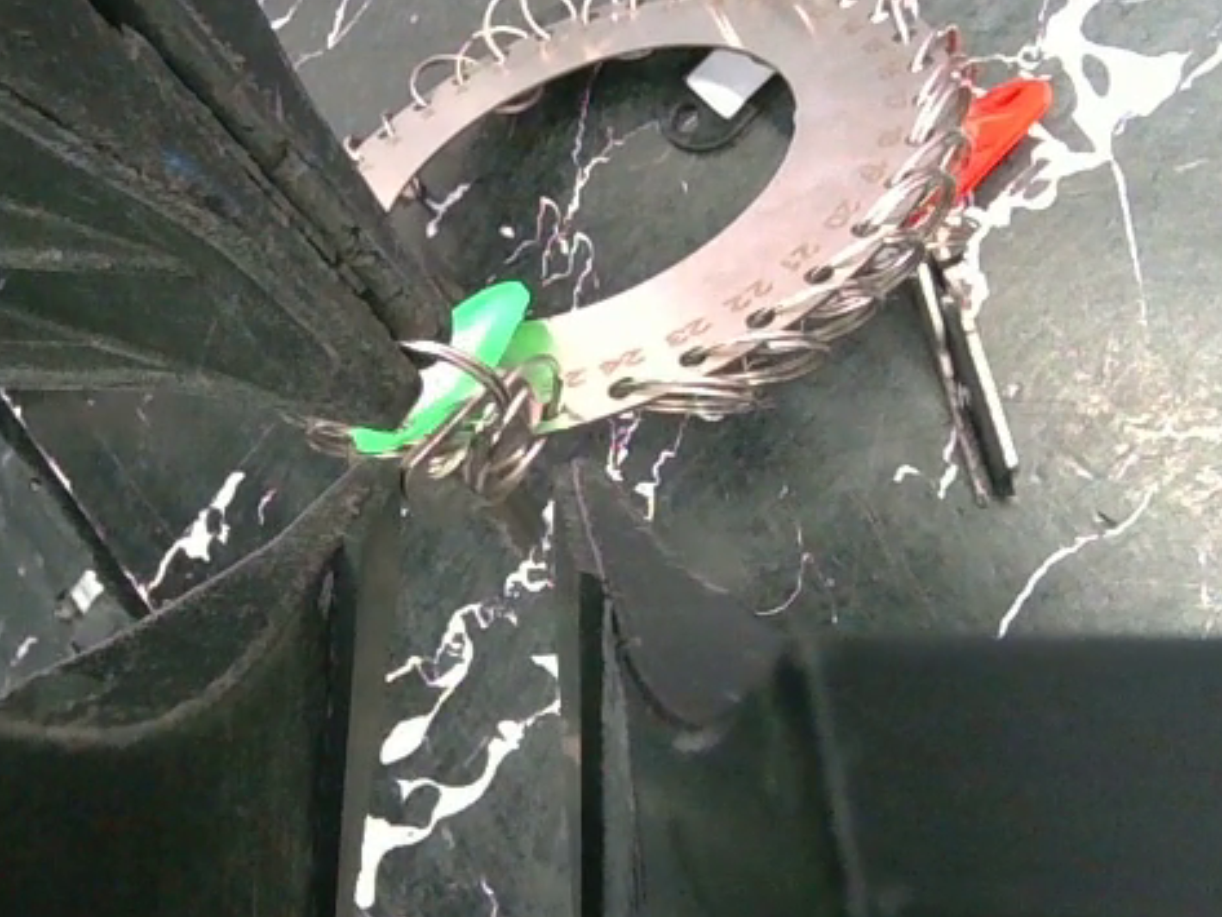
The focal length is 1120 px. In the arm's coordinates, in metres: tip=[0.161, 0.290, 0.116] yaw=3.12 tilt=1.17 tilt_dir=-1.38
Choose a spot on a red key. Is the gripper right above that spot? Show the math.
Red key: pixel (1008, 107)
Spot straight below the gripper: (699, 540)
Offset right in the image ~ 0.070 m
Offset up in the image ~ 0.079 m
Image right, in the arm's axes = (cos(yaw), sin(yaw)) = (cos(3.12), sin(3.12)) = (-1.000, 0.022)
Image up, in the arm's axes = (-sin(yaw), cos(yaw)) = (-0.022, -1.000)
Move = offset right * image right + offset up * image up = 0.070 * (-1.000, 0.022) + 0.079 * (-0.022, -1.000) = (-0.072, -0.077) m
Goal = tip + move = (0.161, 0.290) + (-0.072, -0.077) = (0.089, 0.213) m
Length of the move = sqrt((-0.072)**2 + (-0.077)**2) = 0.105 m
Lined up (within 0.02 m)? 0.105 >= 0.02, so no
